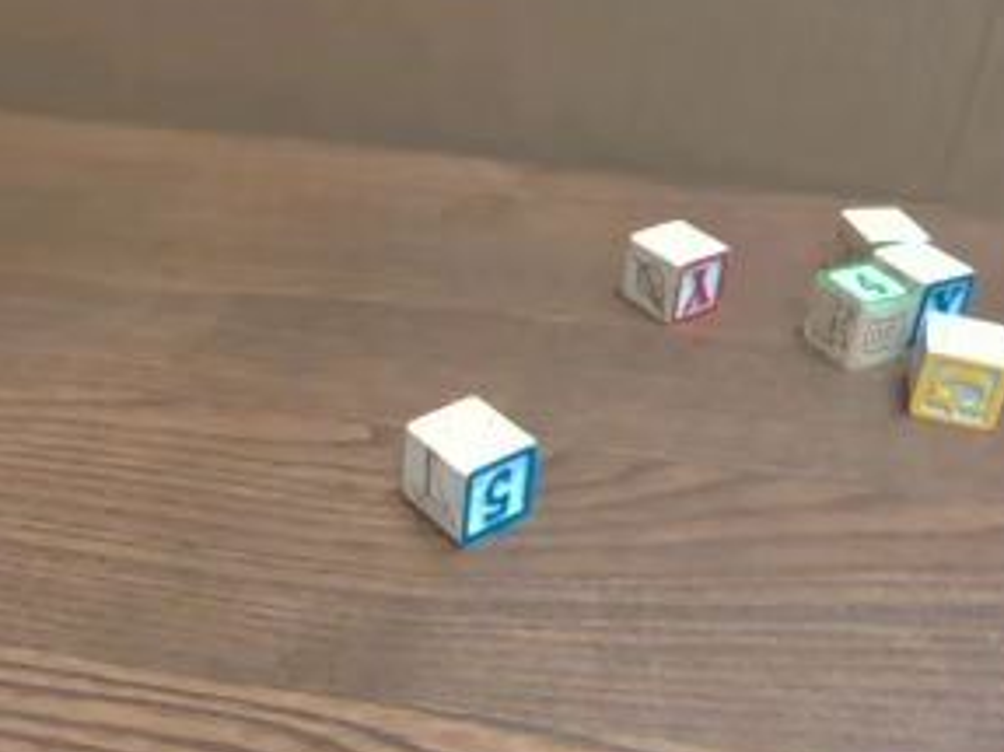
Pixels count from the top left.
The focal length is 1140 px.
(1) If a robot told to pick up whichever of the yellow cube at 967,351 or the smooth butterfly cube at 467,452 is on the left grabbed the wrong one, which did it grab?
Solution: The yellow cube
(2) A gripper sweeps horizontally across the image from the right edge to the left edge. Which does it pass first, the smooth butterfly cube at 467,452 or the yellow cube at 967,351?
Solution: The yellow cube
